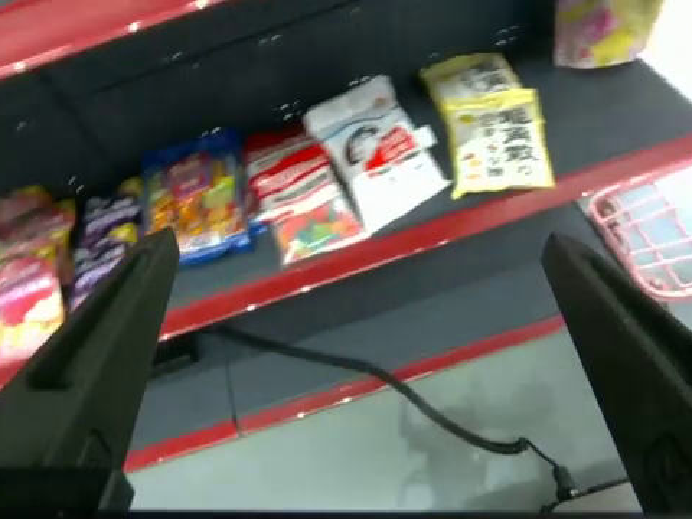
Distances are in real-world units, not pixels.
* **point (x=208, y=68)–point (x=3, y=228) distance:** 18.1 in
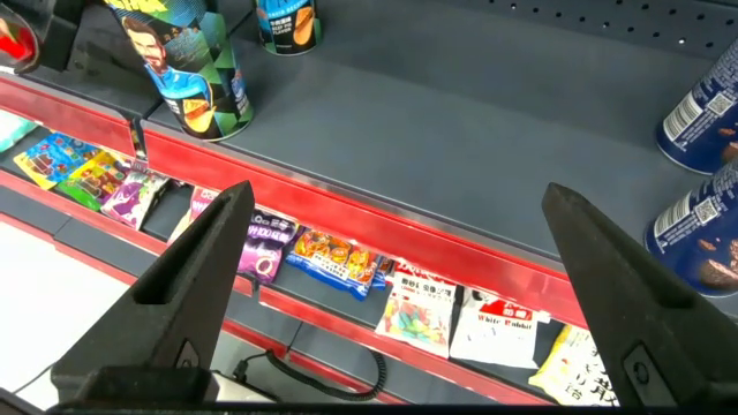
* **point (x=435, y=72)–point (x=130, y=229) distance:** 27.4 in
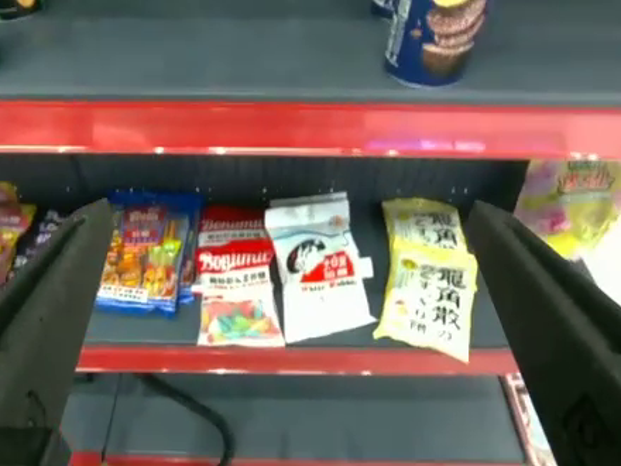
* **point (x=284, y=30)–point (x=412, y=14) distance:** 5.3 in
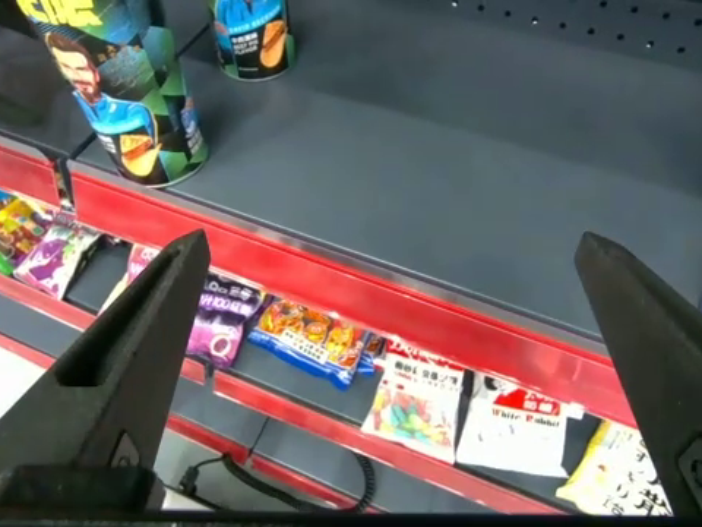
* **point (x=471, y=176)–point (x=296, y=91) distance:** 6.3 in
